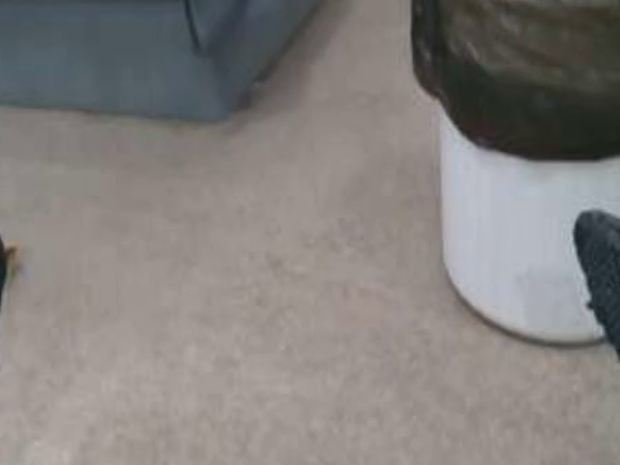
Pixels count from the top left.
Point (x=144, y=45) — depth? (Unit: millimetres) 1032 millimeters.
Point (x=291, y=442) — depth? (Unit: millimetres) 558 millimeters.
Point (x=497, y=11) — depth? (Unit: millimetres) 553 millimeters.
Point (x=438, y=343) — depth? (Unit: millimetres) 639 millimeters.
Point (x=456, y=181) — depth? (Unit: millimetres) 663 millimeters.
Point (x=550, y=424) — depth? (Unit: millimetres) 559 millimeters.
